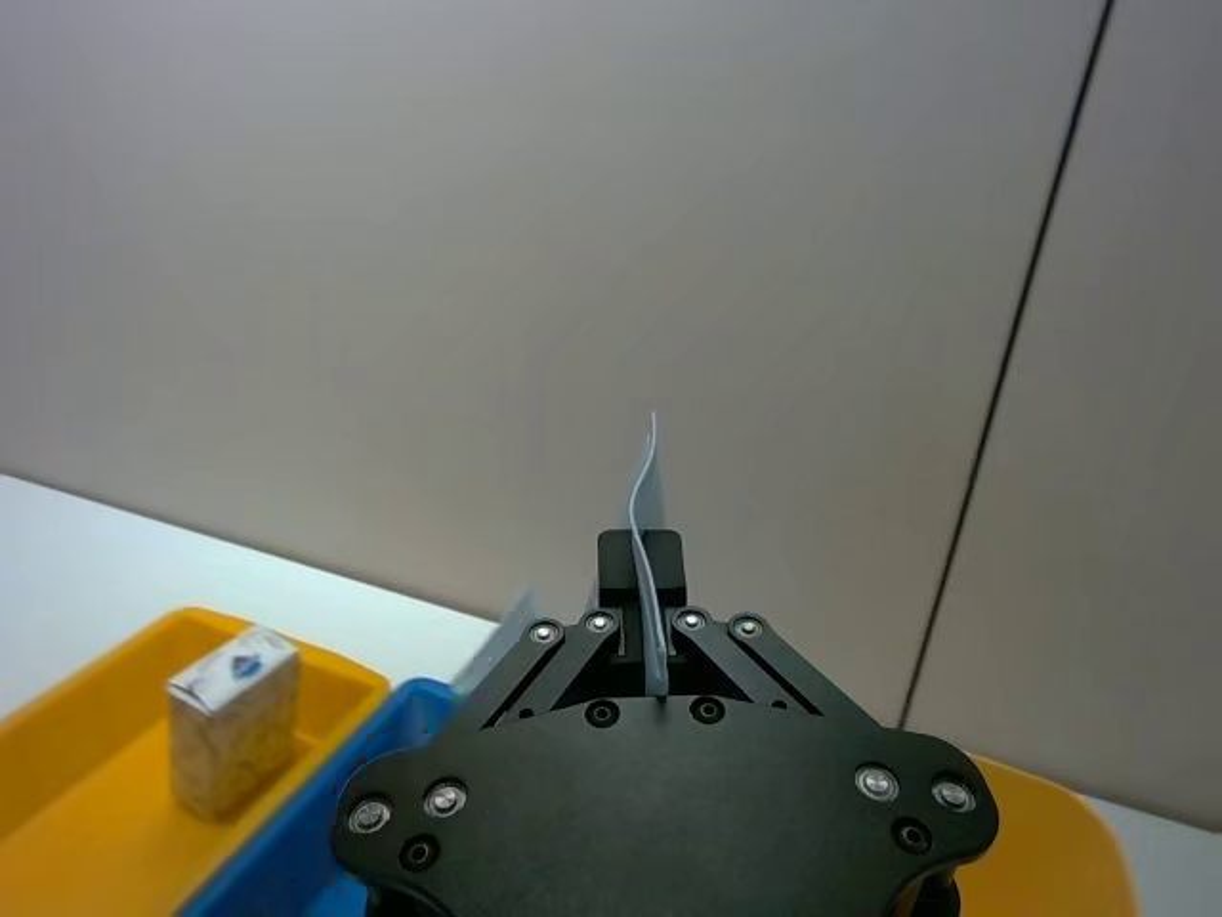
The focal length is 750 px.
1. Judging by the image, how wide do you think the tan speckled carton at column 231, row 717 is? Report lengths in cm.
7.2 cm
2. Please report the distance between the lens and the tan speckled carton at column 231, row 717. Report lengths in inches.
15.2 in
